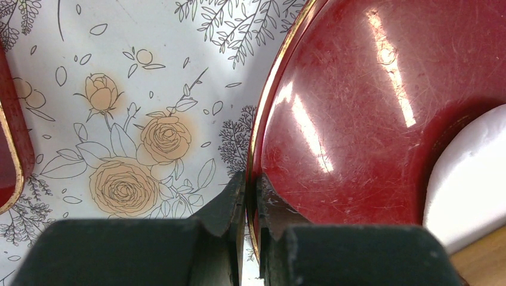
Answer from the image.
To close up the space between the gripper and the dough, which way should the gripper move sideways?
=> Right
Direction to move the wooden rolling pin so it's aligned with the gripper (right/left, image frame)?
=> Left
